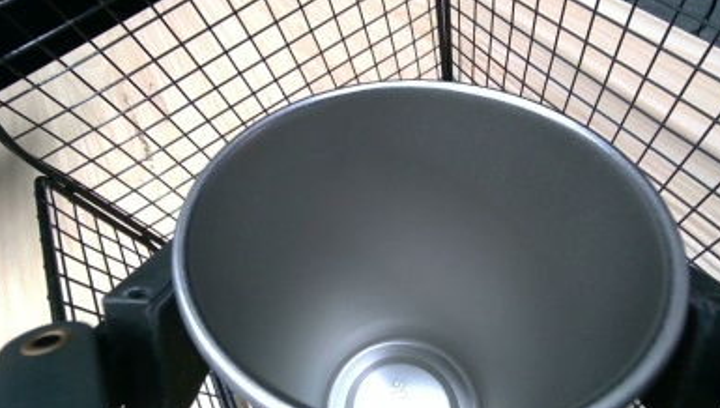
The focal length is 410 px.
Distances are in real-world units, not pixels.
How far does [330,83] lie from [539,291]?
0.243 metres

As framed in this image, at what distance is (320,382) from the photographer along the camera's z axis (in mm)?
113

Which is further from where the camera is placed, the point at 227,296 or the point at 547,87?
the point at 547,87

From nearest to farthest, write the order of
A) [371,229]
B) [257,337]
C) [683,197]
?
[257,337]
[371,229]
[683,197]

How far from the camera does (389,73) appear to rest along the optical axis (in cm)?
29.2

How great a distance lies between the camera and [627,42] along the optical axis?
25.6 cm

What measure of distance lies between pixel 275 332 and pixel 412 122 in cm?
5.8

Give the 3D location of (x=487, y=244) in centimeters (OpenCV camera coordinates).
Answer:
(3.3, 1.0, 10.4)

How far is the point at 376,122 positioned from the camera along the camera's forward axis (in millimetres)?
94

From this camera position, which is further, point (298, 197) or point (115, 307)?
point (298, 197)

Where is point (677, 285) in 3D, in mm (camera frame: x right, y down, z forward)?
(48, 12, 61)

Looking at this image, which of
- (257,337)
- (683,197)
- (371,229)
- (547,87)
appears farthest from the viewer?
(547,87)

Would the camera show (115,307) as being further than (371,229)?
No

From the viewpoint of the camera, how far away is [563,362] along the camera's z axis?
83 millimetres

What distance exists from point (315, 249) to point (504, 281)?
4.9cm

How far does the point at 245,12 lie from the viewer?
371 mm

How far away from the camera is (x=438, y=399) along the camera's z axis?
0.382 feet

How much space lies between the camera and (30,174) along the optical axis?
1.068 ft

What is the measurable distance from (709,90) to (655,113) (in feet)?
0.110

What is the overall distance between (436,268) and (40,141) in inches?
14.90

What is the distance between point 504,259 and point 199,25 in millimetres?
381

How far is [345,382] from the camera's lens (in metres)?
0.122

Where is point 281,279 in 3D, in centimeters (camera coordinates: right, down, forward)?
(-1.9, 1.8, 9.7)
